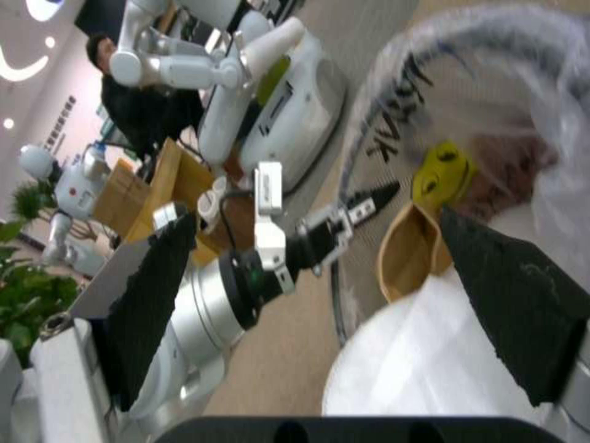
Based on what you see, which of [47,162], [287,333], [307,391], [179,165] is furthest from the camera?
[47,162]

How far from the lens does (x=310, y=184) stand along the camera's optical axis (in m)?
1.239

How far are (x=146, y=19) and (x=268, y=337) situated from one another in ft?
3.015

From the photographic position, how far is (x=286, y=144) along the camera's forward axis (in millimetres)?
1191

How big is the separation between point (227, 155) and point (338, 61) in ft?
2.250

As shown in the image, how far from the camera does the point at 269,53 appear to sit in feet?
3.513

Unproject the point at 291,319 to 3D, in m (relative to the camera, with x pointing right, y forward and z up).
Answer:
(-0.010, 1.002, -0.247)

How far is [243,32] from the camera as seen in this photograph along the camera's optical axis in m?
1.136

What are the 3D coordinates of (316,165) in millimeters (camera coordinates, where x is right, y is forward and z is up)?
(94, 1264, 174)

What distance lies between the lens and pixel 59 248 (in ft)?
6.197

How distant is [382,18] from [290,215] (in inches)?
30.64

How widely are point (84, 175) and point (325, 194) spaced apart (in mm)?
1622

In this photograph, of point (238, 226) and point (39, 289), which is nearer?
point (238, 226)

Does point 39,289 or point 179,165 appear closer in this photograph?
point 179,165

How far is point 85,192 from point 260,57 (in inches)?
60.21

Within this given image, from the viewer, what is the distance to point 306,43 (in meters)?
1.212

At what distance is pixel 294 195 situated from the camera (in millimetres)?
1308

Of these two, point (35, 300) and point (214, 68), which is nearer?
point (214, 68)

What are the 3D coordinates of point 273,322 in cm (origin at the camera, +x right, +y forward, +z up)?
(-7.5, 108.3, -27.6)

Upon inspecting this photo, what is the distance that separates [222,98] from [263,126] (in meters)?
0.184

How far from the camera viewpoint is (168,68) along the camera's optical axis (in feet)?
3.340

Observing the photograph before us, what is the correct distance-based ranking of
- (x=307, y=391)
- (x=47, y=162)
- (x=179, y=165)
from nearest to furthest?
(x=307, y=391) → (x=179, y=165) → (x=47, y=162)

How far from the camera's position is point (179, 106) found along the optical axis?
2.411 meters
